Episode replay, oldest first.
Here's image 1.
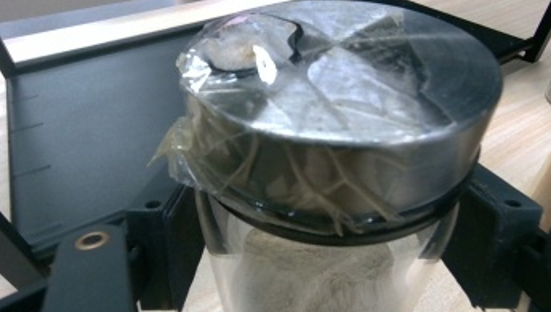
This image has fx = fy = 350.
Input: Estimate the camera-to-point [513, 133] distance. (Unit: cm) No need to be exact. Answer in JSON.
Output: {"estimate_cm": 22}
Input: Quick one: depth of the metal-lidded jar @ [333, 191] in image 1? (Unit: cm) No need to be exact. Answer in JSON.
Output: {"estimate_cm": 5}
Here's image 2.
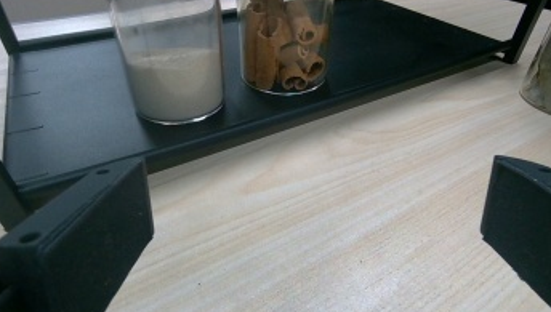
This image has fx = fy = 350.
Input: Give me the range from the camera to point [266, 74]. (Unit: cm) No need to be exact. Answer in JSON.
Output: {"estimate_cm": 24}
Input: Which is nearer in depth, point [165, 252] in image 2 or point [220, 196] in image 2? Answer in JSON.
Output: {"estimate": "point [165, 252] in image 2"}
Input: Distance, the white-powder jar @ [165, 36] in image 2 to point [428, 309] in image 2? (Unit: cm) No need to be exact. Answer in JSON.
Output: {"estimate_cm": 17}
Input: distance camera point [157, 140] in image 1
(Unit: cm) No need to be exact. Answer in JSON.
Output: {"estimate_cm": 21}
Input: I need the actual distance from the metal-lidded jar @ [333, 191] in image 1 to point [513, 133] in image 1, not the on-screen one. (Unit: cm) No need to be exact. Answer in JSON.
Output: {"estimate_cm": 23}
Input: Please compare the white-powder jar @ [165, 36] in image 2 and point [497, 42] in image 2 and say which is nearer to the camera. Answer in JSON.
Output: {"estimate": "white-powder jar @ [165, 36] in image 2"}
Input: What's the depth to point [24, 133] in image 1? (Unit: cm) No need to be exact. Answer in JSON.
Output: {"estimate_cm": 22}
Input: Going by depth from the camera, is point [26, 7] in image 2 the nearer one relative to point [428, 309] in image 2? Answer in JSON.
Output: {"estimate": false}
